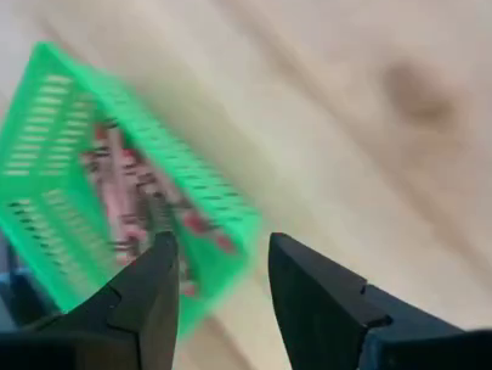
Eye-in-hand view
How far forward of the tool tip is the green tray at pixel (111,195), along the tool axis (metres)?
0.140 m
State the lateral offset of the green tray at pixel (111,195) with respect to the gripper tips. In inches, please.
left by 2.5 in
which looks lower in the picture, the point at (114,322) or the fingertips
the point at (114,322)
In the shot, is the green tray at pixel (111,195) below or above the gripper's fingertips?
above
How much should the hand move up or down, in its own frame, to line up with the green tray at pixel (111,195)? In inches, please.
down by 1.6 in
